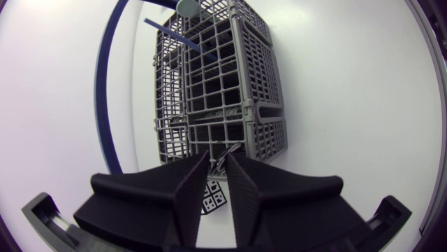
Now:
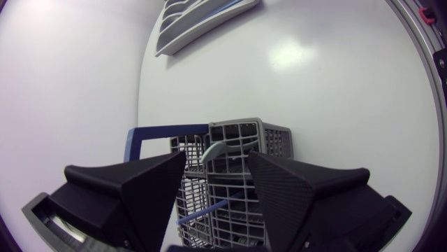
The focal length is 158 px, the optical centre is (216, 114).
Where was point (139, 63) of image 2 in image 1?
[136, 19]
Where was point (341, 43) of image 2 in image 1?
out of view
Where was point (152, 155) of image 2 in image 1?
[144, 91]
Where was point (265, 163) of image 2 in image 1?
on the gripper
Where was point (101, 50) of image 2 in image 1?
[100, 9]
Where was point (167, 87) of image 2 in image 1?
hidden
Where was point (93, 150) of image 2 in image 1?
[87, 95]
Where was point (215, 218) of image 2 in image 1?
[188, 72]
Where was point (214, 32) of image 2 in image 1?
out of view
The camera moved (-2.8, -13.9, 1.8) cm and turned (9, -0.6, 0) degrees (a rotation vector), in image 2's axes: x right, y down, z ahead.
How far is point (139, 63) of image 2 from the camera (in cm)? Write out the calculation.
Same point in image 1: (136, 19)
Lens distortion: too large to triangulate
Estimated depth: about 70.9 cm
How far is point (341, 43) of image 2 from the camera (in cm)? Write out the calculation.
Same point in image 1: out of view, so can't triangulate
Estimated depth: about 17.8 cm
